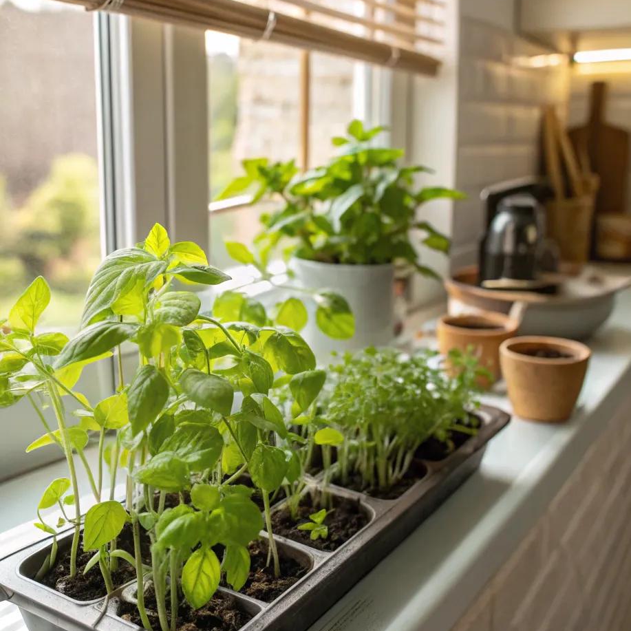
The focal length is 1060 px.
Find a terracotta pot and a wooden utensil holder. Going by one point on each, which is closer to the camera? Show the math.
Terracotta pot: pixel (543, 376), depth: about 105.8 cm
Wooden utensil holder: pixel (572, 226), depth: about 184.7 cm
Depths: 105.8 < 184.7
Closer: terracotta pot
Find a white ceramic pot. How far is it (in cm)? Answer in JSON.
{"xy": [359, 300], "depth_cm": 114.2}
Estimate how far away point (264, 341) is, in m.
0.740
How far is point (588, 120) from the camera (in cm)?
202.3
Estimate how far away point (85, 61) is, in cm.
98.7
